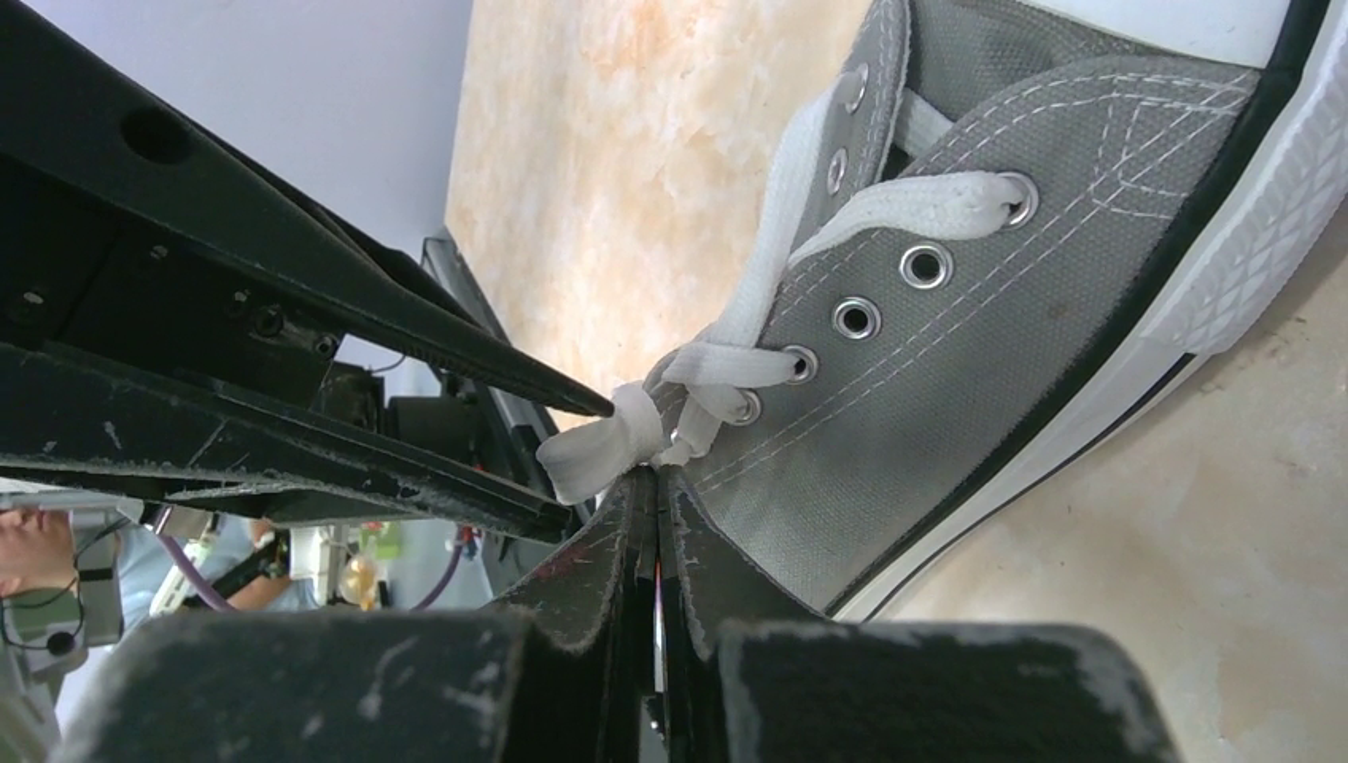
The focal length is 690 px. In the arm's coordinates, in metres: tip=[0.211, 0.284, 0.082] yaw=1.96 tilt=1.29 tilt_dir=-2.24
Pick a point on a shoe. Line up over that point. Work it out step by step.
Shoe: pixel (1059, 174)
Going straight down, the gripper lands at: (655, 480)
Gap right in the image ≈ 0.076 m
Gap up in the image ≈ 0.048 m
Image right, in the arm's axes = (cos(yaw), sin(yaw)) = (cos(1.96), sin(1.96)) = (-0.379, 0.925)
Image up, in the arm's axes = (-sin(yaw), cos(yaw)) = (-0.925, -0.379)
Move = gap right × image right + gap up × image up = 0.076 × (-0.379, 0.925) + 0.048 × (-0.925, -0.379) = (-0.073, 0.052) m
Target = tip + move = (0.211, 0.284) + (-0.073, 0.052) = (0.138, 0.336) m
Length of the move = √((-0.073)² + 0.052²) = 0.090 m
Lined up already (within 0.02 m)? 0.090 ≥ 0.02, so no
